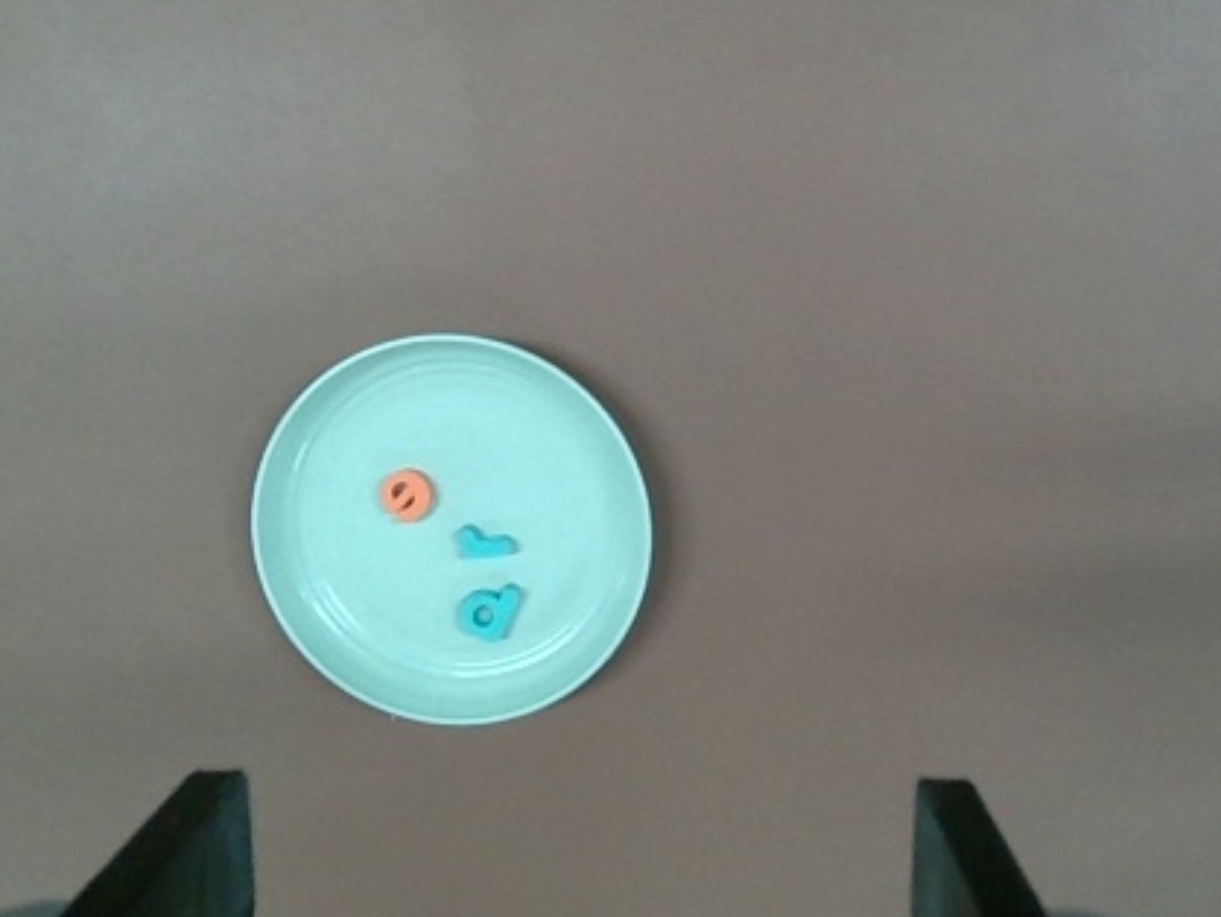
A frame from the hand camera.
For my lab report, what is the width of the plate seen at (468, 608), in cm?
19.8 cm
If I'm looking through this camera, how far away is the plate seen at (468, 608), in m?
0.579 m
